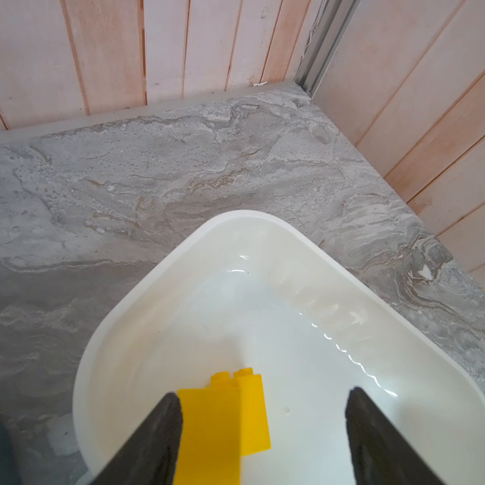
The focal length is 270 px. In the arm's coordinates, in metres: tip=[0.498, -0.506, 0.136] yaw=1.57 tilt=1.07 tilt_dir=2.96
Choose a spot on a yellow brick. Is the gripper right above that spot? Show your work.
Yellow brick: at (215, 429)
Going straight down, the gripper lands at: (217, 421)
Offset right in the picture ≈ -0.001 m
Offset up in the picture ≈ -0.004 m
Picture right, in the arm's axes = (cos(yaw), sin(yaw)) = (cos(1.57), sin(1.57)) = (0.001, 1.000)
Picture up, in the arm's axes = (-sin(yaw), cos(yaw)) = (-1.000, 0.001)
Move = offset right * picture right + offset up * picture up = -0.001 * (0.001, 1.000) + (-0.004) * (-1.000, 0.001) = (0.004, -0.001) m
Goal = tip + move = (0.498, -0.506) + (0.004, -0.001) = (0.502, -0.507) m
Length of the move = sqrt(0.004^2 + (-0.001)^2) = 0.004 m
Lined up (within 0.02 m)? 0.004 < 0.02, so yes
